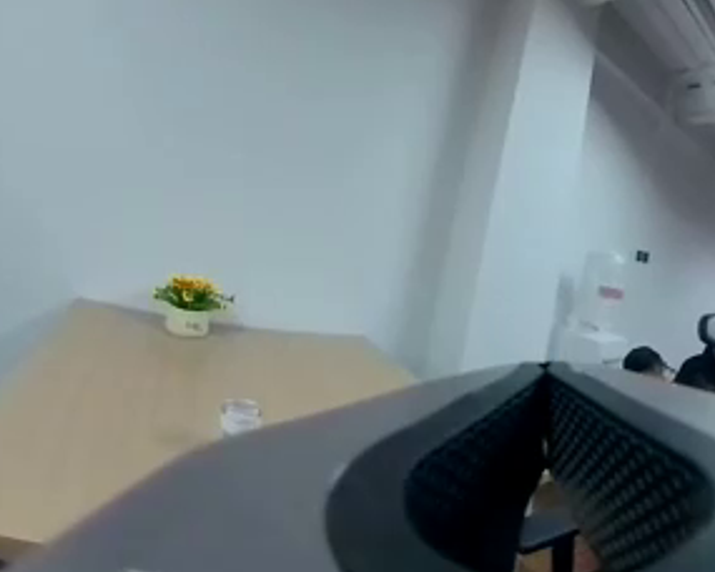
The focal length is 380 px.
Find the real distance, not the image one, between the small flower pot located at (189,297) and the point at (237,201).
0.36 metres
Can you tell how far the small flower pot located at (189,297) is from the camera?
1.14 metres
please estimate depth for the point at (460,186)
1.57 metres
Can you tell me whether the point at (237,201) or the point at (693,237) is closer to the camera?
the point at (237,201)
The point at (533,206) is how far from the camera?
1.46 metres
Tell me: the point at (232,51) or the point at (683,224), which is nearer the camera?
the point at (232,51)
Tell me how far it is between the point at (232,51) and the point at (600,299).
1.88 metres
The point at (600,299) is how far from the camera?
1.62 metres
